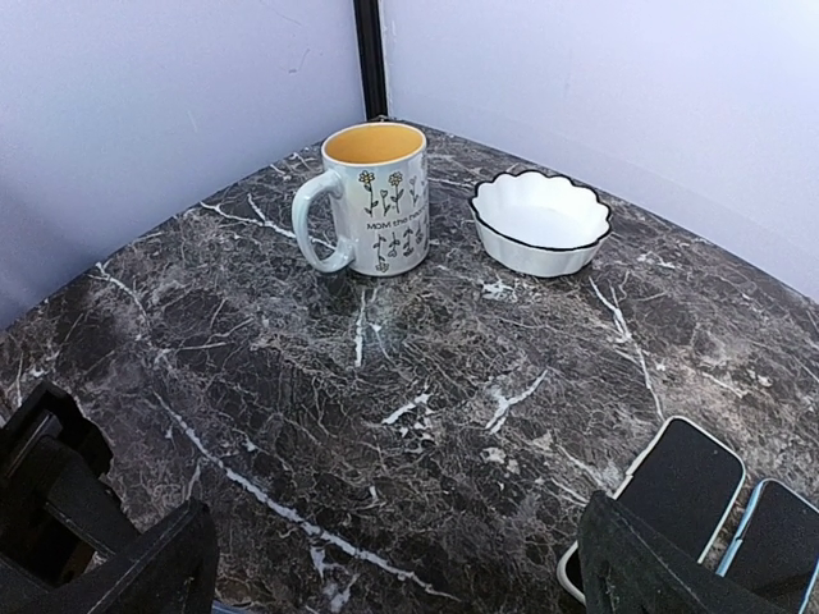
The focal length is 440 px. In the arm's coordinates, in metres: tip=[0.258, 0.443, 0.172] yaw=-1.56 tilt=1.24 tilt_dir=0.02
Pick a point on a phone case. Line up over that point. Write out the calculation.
Phone case: at (564, 581)
Going straight down, the gripper lands at: (411, 607)
Error right in the image: about 0.088 m
Error up in the image: about 0.006 m
Image right, in the arm's axes = (cos(yaw), sin(yaw)) = (cos(-1.56), sin(-1.56)) = (0.011, -1.000)
Image up, in the arm's axes = (-sin(yaw), cos(yaw)) = (1.000, 0.011)
Move = error right * image right + error up * image up = 0.088 * (0.011, -1.000) + 0.006 * (1.000, 0.011) = (0.007, -0.088) m
New position = tip + move = (0.258, 0.443) + (0.007, -0.088) = (0.265, 0.355) m
Distance to move = sqrt(0.007^2 + (-0.088)^2) = 0.088 m
Already lined up (within 0.02 m)? 0.088 >= 0.02, so no
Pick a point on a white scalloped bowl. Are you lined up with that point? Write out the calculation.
White scalloped bowl: at (544, 227)
Going straight down, the gripper lands at: (411, 607)
Error right in the image: about 0.144 m
Error up in the image: about 0.335 m
Image right, in the arm's axes = (cos(yaw), sin(yaw)) = (cos(-1.56), sin(-1.56)) = (0.011, -1.000)
Image up, in the arm's axes = (-sin(yaw), cos(yaw)) = (1.000, 0.011)
Move = error right * image right + error up * image up = 0.144 * (0.011, -1.000) + 0.335 * (1.000, 0.011) = (0.337, -0.140) m
New position = tip + move = (0.258, 0.443) + (0.337, -0.140) = (0.595, 0.303) m
Distance to move = sqrt(0.337^2 + (-0.140)^2) = 0.365 m
Lined up (within 0.02 m)? 0.365 >= 0.02, so no
